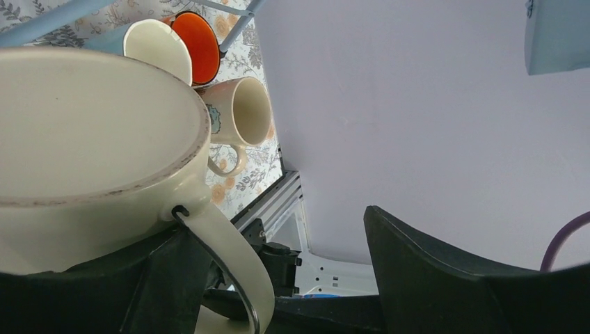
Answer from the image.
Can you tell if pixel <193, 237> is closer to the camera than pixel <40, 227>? No.
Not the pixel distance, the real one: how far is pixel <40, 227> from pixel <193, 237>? Somewhere around 0.045 meters.
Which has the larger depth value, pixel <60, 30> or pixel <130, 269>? Pixel <60, 30> is more distant.
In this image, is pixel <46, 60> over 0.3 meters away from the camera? No.
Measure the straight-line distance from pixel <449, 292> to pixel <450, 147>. ~0.639 meters
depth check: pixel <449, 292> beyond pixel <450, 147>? No.
